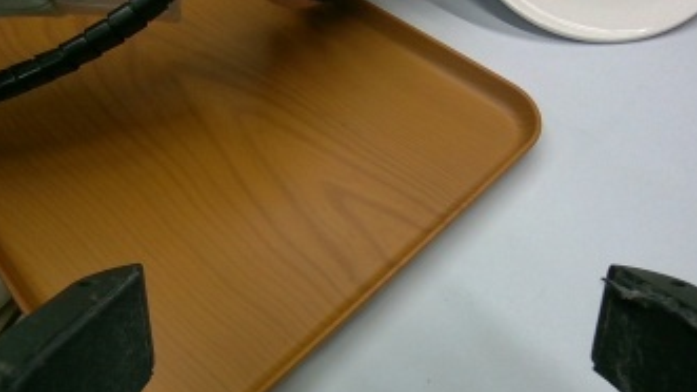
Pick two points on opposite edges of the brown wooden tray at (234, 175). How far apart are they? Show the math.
Physical size ≈ 26.8 cm
Edges: (28, 308), (416, 32)
Size in pixels = √((416 − 28)² + (308 − 32)²) = 476 px
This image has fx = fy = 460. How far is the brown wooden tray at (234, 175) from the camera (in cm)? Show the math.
Depth = focal length × physical size ÷ size in pixels = 460 × 26.8 ÷ 476 = 25.9 cm
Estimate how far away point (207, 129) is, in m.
0.26
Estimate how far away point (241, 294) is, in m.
0.21
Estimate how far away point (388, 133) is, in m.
0.26
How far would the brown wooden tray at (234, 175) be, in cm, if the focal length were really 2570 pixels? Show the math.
Depth = focal length × physical size ÷ size in pixels = 2570 × 26.8 ÷ 476 = 144.7 cm
